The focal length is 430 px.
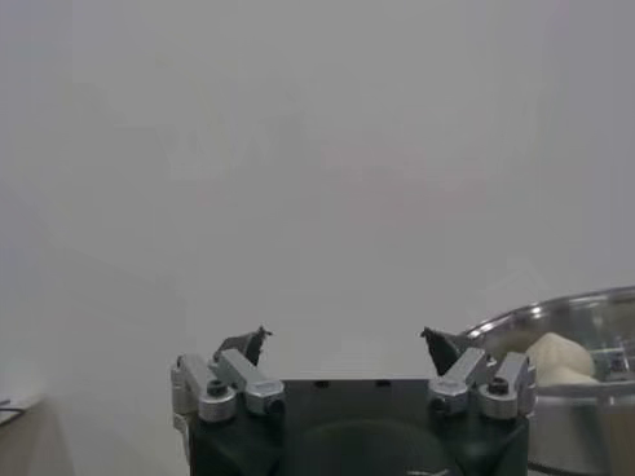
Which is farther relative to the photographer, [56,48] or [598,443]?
[56,48]

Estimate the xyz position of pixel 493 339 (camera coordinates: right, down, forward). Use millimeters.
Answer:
(214, 123, 512)

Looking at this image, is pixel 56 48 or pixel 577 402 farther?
pixel 56 48

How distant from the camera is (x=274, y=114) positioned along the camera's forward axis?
27.08 inches

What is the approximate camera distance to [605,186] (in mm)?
688

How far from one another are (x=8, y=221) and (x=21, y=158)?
11.0 centimetres

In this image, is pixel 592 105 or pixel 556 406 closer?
pixel 556 406

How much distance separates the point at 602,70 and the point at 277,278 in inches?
24.67

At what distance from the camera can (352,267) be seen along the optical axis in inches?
27.47

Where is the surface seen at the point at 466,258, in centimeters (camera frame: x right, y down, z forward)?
(24.7, 3.3, 70.1)

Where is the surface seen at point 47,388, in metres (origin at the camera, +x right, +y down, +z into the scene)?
(-0.466, 0.260, 0.732)

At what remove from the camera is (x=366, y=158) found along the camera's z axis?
686 millimetres

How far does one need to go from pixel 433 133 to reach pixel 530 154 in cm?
16.8

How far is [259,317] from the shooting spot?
706mm

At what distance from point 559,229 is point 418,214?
242mm

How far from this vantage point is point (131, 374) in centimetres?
72.1

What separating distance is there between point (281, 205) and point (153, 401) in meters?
0.398

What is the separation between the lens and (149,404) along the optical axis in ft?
2.366

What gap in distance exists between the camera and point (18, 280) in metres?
0.728

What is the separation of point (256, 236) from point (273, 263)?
0.172ft

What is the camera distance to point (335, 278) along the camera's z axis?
2.295ft
